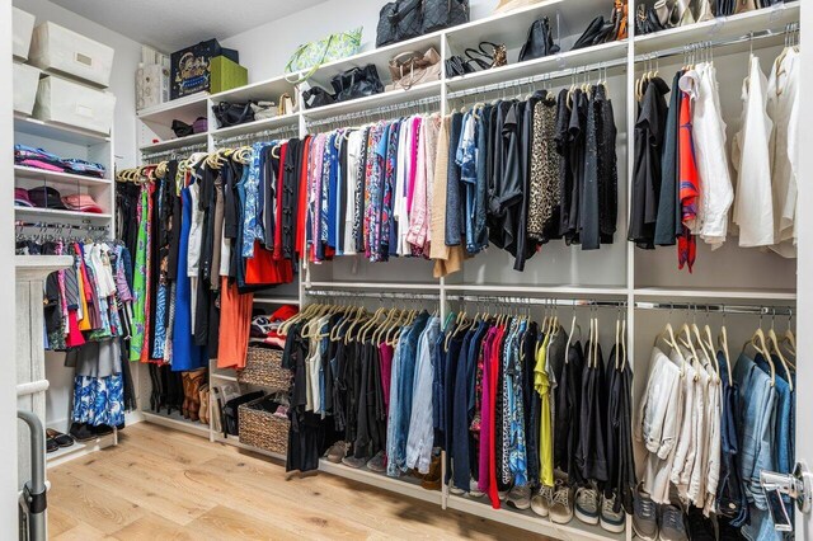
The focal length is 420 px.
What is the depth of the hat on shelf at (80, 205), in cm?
282.6
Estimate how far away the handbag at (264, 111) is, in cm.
287.9
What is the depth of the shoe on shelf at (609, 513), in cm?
187.8
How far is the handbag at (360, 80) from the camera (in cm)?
247.9
